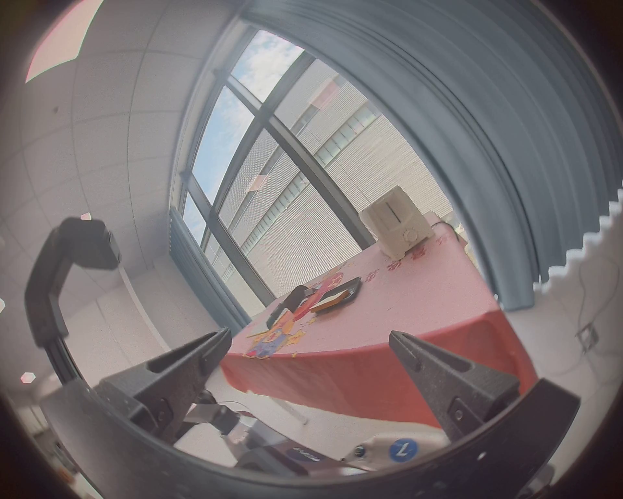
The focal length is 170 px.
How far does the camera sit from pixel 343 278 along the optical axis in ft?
2.002

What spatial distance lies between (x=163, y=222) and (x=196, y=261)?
1.109 meters

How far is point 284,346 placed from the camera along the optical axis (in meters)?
0.407

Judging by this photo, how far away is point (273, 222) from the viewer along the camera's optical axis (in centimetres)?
153.2

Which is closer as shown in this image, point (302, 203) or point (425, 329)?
point (425, 329)

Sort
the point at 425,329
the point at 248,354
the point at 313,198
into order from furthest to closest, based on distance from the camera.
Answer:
the point at 313,198, the point at 248,354, the point at 425,329

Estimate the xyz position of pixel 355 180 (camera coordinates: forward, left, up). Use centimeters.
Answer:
(103.9, -29.0, 44.7)

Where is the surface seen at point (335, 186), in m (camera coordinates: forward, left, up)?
(1.102, -0.167, 0.425)

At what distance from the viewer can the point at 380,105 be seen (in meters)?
0.606

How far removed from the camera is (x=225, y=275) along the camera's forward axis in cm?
245.5

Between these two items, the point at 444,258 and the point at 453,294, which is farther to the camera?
the point at 444,258

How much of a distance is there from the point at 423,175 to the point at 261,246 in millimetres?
1571

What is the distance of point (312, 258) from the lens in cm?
148.2

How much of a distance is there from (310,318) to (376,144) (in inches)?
39.83

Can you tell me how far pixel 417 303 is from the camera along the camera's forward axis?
22.6 cm

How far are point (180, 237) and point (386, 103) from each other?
121.93 inches

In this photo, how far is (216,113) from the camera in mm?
1377

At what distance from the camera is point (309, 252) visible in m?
1.464

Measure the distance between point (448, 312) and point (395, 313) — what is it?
0.297 feet

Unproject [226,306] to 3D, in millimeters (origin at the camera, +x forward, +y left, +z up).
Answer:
(2297, 1262, -861)

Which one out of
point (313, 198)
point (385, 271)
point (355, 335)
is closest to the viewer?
point (355, 335)

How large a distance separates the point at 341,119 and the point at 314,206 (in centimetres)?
64.1

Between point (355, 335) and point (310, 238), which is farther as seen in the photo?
point (310, 238)
